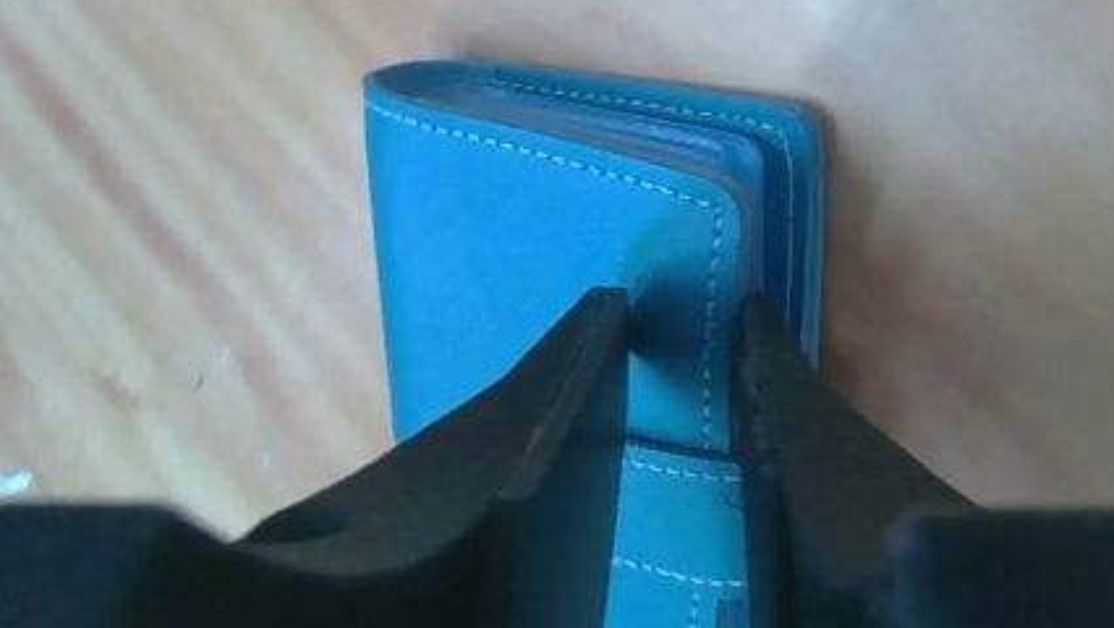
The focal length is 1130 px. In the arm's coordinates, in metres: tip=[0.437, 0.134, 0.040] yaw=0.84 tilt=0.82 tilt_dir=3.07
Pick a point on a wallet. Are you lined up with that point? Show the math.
Wallet: pixel (566, 184)
Where the gripper would land if lowered vertically: (677, 314)
Error right in the picture ≈ -0.015 m
Error up in the picture ≈ 0.017 m
Picture right, in the arm's axes = (cos(yaw), sin(yaw)) = (cos(0.84), sin(0.84)) = (0.667, 0.745)
Picture up, in the arm's axes = (-sin(yaw), cos(yaw)) = (-0.745, 0.667)
Move = error right × picture right + error up × picture up = -0.015 × (0.667, 0.745) + 0.017 × (-0.745, 0.667) = (-0.023, 0.000) m
Goal = tip + move = (0.437, 0.134) + (-0.023, 0.000) = (0.414, 0.134) m
Length of the move = √((-0.023)² + 0.000²) = 0.023 m
Lined up (within 0.02 m)? 0.023 ≥ 0.02, so no
